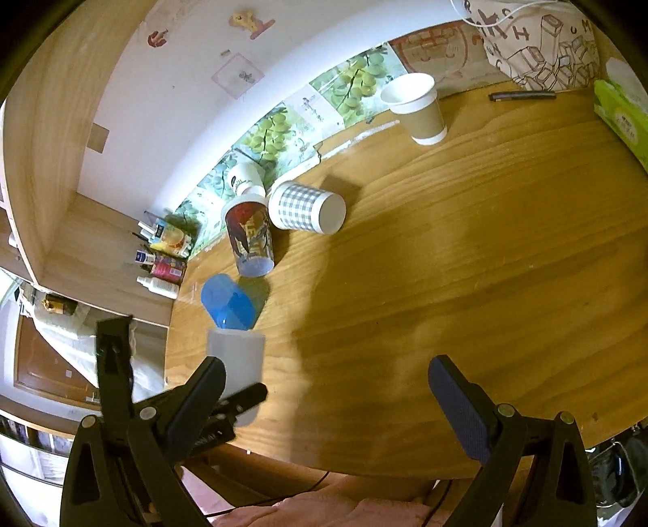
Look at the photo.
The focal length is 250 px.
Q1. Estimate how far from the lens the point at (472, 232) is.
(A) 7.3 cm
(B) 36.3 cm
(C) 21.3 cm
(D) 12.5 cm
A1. C

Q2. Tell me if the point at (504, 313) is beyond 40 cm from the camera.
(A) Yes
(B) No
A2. B

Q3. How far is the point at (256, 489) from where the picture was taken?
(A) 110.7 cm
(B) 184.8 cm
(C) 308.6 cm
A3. A

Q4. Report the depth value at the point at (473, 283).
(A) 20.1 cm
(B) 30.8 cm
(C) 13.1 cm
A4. A

